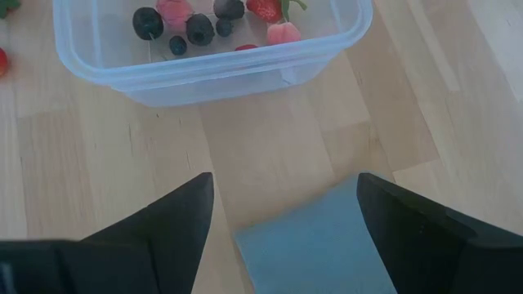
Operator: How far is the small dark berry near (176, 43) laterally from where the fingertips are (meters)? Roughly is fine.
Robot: left 0.08 meters
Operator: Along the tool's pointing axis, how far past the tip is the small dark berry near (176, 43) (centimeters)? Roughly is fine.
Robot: 14 centimeters
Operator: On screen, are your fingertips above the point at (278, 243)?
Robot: yes
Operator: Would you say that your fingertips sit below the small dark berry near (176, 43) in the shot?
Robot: yes
